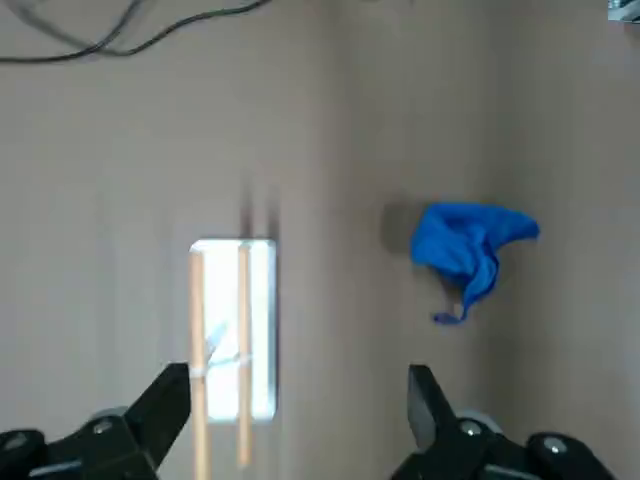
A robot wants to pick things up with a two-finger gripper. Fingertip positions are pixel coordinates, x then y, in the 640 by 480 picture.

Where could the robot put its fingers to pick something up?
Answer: [[184, 318], [215, 315]]

